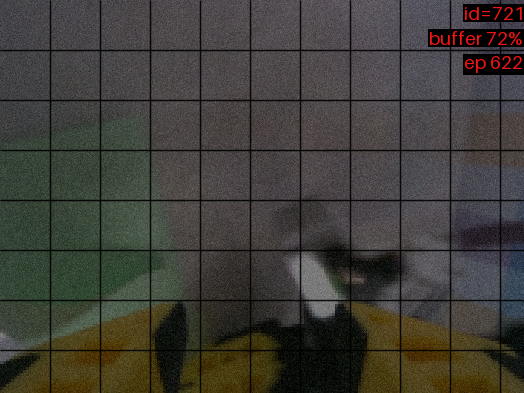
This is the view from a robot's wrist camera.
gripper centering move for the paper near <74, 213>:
Left by 6.6cm; up by 1.7cm.
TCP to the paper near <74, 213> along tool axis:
3.2cm.
